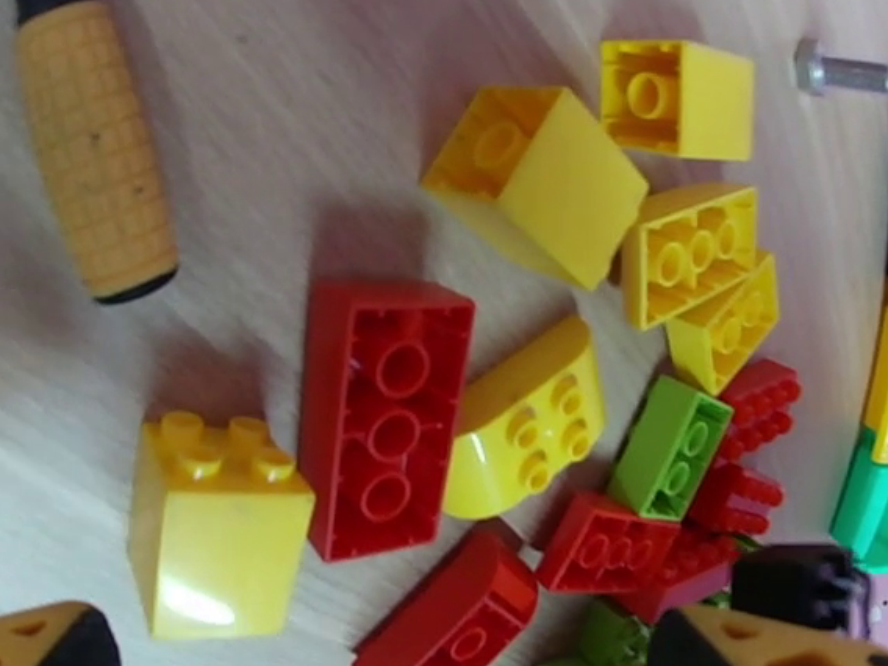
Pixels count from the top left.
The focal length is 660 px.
1. Which is horizontally closer to the image's left edge, the green brick @ (677, 430) or the red lego @ (386, 341)?
(A) the red lego
(B) the green brick
A
2. If the next step is backing off from the green brick @ (677, 430), which way, left or right in the camera image, should the gripper head?
(A) right
(B) left
B
3. Were the yellow brick @ (222, 501) swapped with the red lego @ (386, 341), would the yellow brick @ (222, 501) move toward the right side of the frame?
(A) no
(B) yes
B
4. Which side should I shove the yellow brick @ (222, 501) from, left or right, so it slides out of the frame across the closer side edge?
(A) left
(B) right
B
5. With y measured downward from the top of the image, whose center has the lower y number, the red lego @ (386, 341) or the yellow brick @ (222, 501)?
(A) the red lego
(B) the yellow brick
A
